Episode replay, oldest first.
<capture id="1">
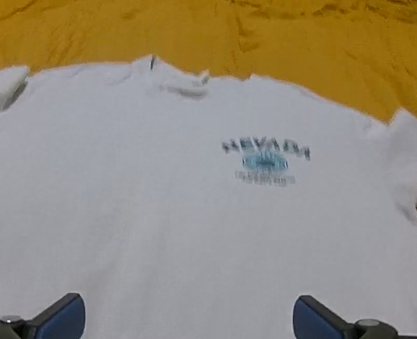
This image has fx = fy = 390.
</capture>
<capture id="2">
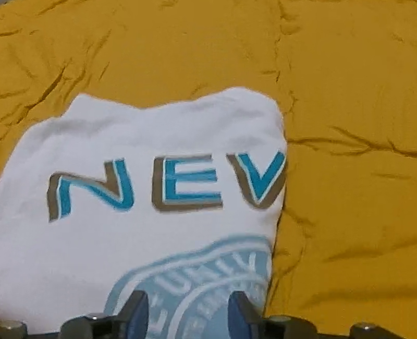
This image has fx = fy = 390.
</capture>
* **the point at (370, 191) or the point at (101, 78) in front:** The point at (370, 191)
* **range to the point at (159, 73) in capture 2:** 543 mm
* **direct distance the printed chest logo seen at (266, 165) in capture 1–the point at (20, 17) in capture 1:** 788 mm
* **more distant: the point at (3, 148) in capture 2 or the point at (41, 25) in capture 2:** The point at (41, 25) in capture 2
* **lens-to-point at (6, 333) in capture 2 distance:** 80 mm
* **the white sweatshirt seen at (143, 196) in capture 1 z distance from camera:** 327 mm
